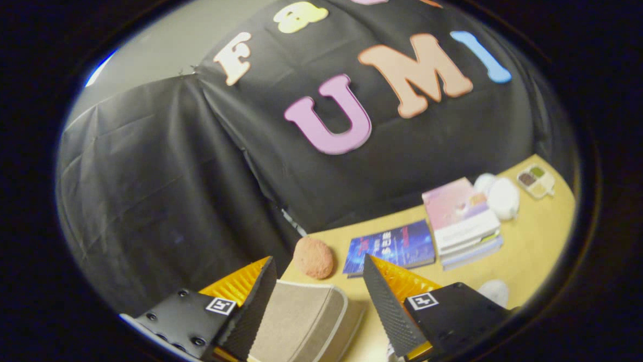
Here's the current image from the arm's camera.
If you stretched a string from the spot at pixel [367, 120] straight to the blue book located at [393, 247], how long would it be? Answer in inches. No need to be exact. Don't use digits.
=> nineteen inches
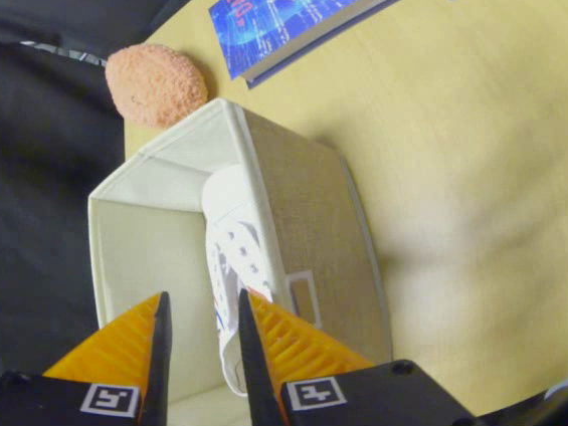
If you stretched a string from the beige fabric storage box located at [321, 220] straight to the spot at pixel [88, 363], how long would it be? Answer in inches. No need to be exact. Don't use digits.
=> seven inches
